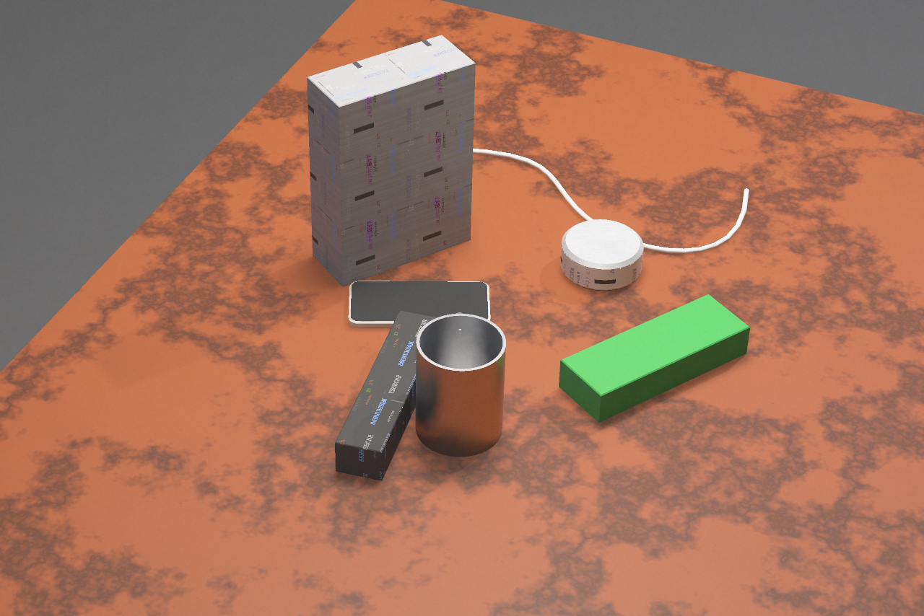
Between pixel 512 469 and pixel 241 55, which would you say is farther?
pixel 241 55

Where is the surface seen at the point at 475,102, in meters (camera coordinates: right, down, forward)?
(0.016, -0.240, 2.355)

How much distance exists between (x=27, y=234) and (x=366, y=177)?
141.8 centimetres

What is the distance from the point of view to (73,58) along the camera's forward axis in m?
3.71

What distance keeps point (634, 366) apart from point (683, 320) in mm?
90

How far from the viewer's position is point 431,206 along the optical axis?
2.08 metres

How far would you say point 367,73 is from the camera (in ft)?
6.52

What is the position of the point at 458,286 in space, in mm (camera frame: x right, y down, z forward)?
(-4, -23, 2069)

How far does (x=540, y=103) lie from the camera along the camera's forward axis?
2356 millimetres

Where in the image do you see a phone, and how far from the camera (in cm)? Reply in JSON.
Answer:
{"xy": [415, 299], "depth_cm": 205.0}

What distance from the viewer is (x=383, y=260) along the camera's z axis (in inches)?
82.17

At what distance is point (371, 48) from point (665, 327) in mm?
648

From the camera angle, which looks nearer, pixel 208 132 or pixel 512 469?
pixel 512 469

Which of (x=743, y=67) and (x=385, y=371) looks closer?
(x=385, y=371)

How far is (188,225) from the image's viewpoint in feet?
7.07

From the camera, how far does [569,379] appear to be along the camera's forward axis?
1.94m

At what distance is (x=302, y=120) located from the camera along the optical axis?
2318mm

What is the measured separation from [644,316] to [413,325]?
24.6 cm
